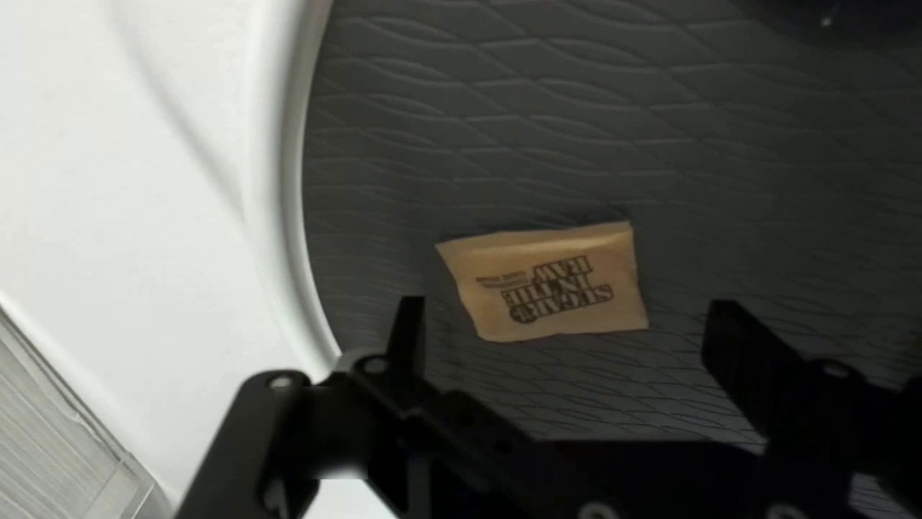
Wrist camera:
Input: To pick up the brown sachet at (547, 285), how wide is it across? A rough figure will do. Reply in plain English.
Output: 62 mm wide.
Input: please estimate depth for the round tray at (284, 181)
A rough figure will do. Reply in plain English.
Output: I'd say 157 mm.
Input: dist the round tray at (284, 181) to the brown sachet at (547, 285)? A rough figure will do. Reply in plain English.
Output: 91 mm or so.
